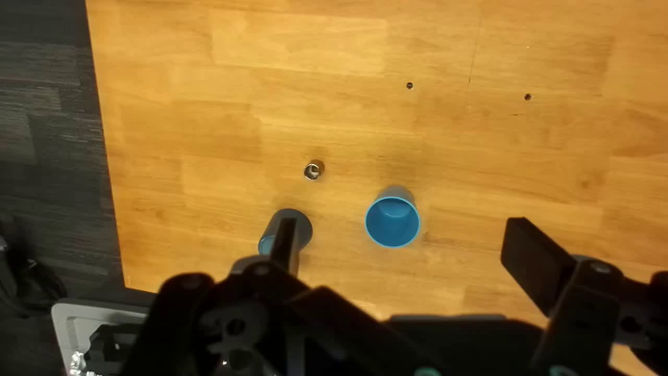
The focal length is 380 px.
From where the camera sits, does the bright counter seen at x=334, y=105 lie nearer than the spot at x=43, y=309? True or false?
True.
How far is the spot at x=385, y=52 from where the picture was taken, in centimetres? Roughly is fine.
54 cm.
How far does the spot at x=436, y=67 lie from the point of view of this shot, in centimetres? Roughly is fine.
53 cm.
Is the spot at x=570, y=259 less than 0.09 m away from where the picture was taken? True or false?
False.
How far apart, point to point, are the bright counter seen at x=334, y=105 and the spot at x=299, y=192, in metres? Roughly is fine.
0.16 m.
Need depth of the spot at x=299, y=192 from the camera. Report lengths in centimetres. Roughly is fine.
64 cm.
